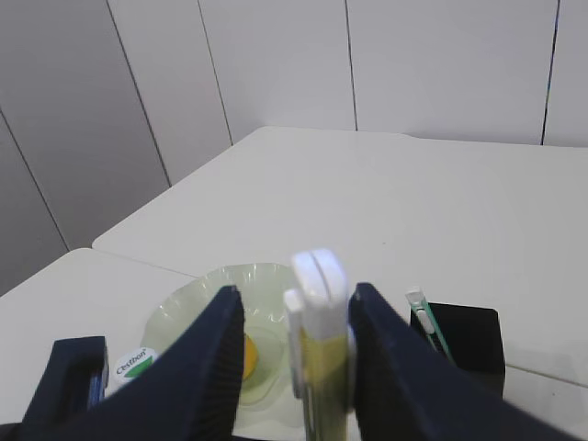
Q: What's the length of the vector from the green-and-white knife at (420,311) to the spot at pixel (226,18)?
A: 99.4 centimetres.
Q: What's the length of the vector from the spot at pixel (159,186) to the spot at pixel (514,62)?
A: 121.6 centimetres.
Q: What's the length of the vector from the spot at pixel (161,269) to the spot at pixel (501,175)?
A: 61.7 centimetres.
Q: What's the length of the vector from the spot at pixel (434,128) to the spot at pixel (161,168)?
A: 101.1 centimetres.
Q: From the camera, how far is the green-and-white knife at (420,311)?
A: 42.0 centimetres.
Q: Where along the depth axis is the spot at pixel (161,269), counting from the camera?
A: 73.5 centimetres.
